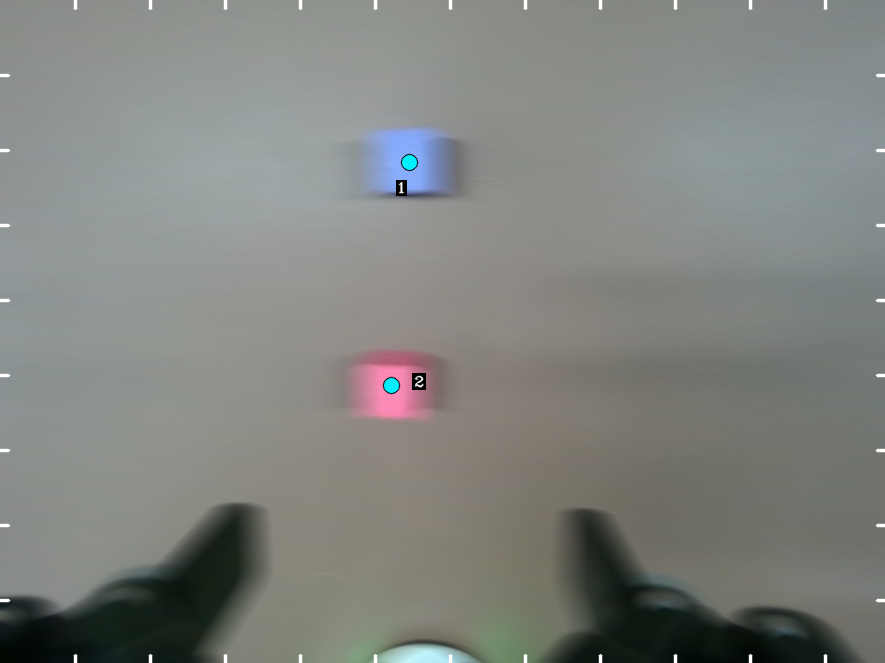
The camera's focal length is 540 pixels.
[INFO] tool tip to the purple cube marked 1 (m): 0.427
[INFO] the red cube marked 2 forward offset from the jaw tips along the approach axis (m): 0.406
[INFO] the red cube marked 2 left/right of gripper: left
